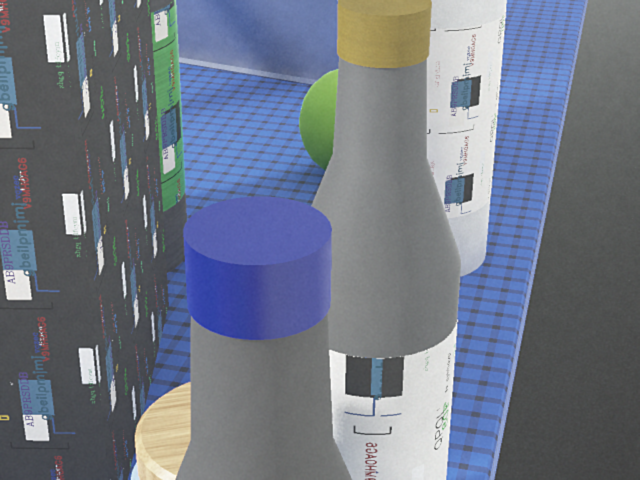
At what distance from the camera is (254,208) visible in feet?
0.820

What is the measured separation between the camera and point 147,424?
37.5cm

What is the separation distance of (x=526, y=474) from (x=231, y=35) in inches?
37.63

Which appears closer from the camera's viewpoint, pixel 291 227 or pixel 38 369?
pixel 291 227

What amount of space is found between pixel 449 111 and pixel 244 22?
1.067 ft

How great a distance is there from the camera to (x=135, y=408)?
546 millimetres

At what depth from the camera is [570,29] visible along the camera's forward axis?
109.1 cm

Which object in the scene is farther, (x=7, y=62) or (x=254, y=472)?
(x=7, y=62)

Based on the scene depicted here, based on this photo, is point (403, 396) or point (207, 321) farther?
point (403, 396)

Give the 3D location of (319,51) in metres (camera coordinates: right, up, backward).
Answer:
(0.000, 0.145, -0.916)

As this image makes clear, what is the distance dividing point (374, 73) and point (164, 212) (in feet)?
1.037

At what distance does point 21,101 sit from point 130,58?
124mm

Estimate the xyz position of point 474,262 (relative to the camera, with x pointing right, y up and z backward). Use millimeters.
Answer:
(90, -13, -693)

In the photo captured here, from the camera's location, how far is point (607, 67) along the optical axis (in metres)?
3.153

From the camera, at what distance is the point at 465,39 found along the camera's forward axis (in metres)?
0.619

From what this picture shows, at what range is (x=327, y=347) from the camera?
252mm

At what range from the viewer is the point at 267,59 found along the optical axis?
95.2 cm

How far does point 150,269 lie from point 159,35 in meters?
0.128

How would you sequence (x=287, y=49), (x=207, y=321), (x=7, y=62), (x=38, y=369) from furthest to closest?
(x=287, y=49), (x=38, y=369), (x=7, y=62), (x=207, y=321)

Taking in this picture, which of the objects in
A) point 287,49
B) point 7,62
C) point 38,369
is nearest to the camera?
point 7,62

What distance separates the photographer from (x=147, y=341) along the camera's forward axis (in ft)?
1.904

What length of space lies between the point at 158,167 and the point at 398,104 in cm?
25.4

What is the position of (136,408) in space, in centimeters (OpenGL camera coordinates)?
(-8.4, -7.7, -54.9)
